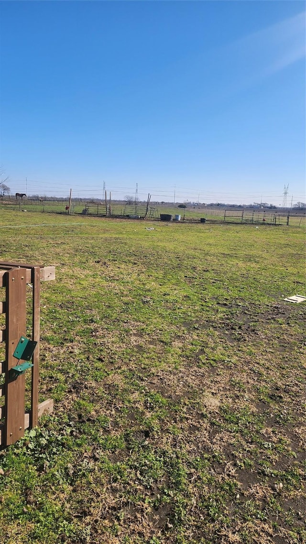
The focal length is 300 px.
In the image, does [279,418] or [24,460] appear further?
[279,418]

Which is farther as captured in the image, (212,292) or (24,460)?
(212,292)

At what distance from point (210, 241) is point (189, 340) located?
12015mm

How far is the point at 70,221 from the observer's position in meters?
22.1

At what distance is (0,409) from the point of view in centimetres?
223

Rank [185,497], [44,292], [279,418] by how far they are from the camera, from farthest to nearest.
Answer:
[44,292]
[279,418]
[185,497]

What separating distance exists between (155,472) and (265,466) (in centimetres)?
89

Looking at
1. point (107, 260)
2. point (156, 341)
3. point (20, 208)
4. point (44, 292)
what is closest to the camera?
point (156, 341)

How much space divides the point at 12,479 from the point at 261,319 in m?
4.76

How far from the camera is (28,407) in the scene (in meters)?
2.73

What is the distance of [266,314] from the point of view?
5961mm

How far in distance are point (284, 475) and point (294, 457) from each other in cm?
25

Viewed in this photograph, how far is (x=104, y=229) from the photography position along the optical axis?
60.3ft

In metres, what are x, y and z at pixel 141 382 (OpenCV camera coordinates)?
(-0.13, 1.23, 3.36)

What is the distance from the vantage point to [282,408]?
315 cm

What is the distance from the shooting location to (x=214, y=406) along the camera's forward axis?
10.0ft

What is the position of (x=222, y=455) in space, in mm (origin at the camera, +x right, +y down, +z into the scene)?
(563, 1498, 2449)

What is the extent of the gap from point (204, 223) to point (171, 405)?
27.8 m

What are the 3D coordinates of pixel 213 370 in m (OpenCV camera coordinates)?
(0.75, 1.23, 3.77)

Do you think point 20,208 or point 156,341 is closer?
point 156,341

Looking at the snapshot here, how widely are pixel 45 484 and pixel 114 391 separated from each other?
1.18m

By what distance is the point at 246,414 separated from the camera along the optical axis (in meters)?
2.99

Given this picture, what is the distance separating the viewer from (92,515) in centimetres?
189
